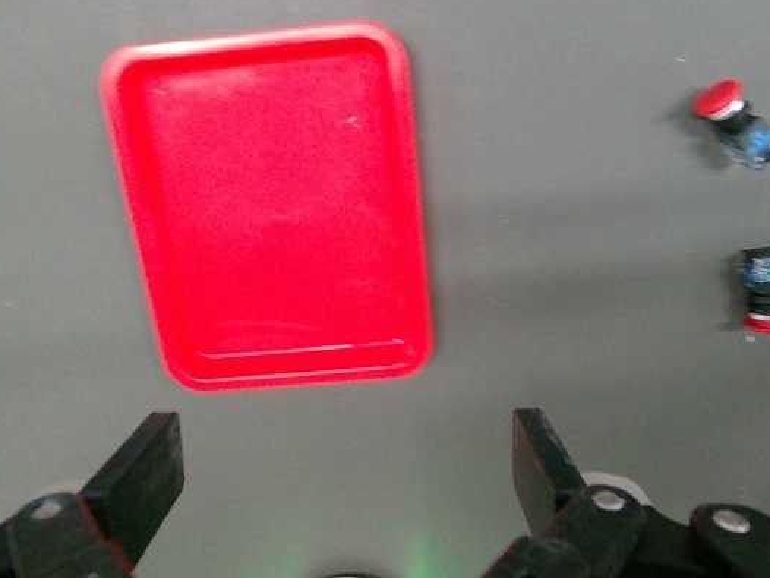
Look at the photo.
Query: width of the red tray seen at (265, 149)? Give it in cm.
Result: Approximately 26.8 cm.
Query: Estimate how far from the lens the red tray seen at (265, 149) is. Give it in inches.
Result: Roughly 20.8 in from the viewpoint.
